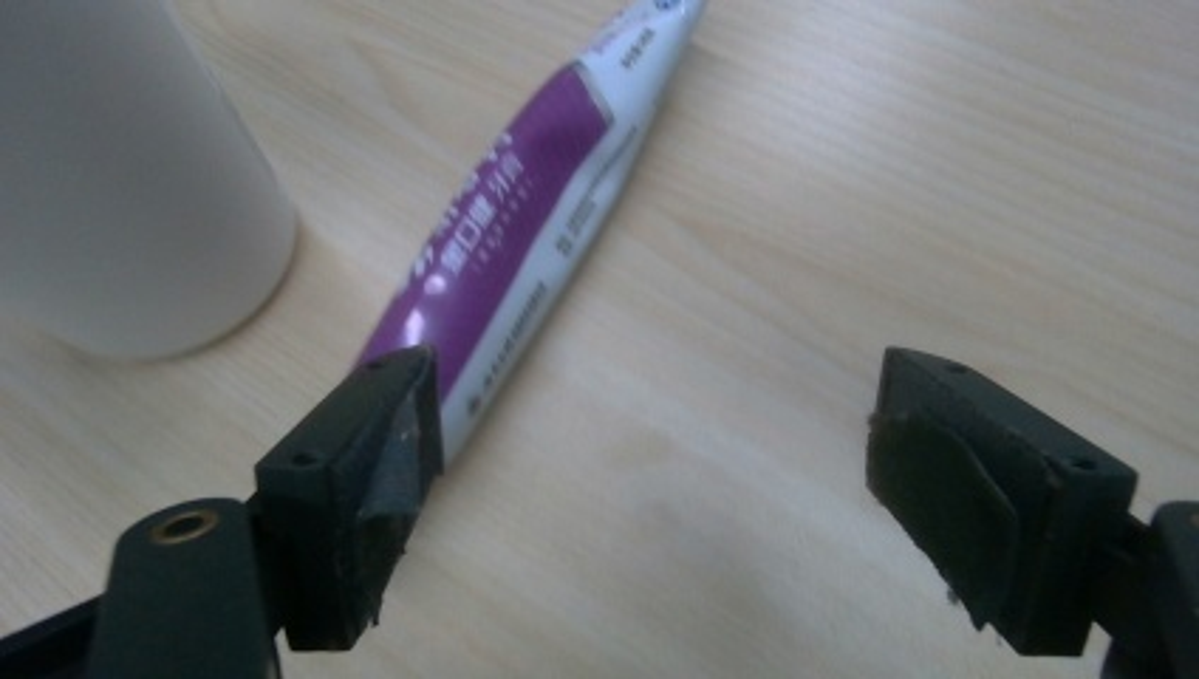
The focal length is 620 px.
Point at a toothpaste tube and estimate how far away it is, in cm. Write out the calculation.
Location: (513, 233)
Edge pixels: (477, 167), (590, 239)
Size in pixels = sqrt((590 - 477)^2 + (239 - 167)^2) = 134 px
Physical size ≈ 3.5 cm
Distance from the camera = focal length * physical size / size in pixels = 620 * 3.5 / 134 = 16.2 cm
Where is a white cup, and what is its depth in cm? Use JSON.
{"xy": [148, 219], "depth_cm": 12.9}
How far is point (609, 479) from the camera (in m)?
0.154
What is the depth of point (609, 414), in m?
0.161
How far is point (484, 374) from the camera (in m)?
0.144
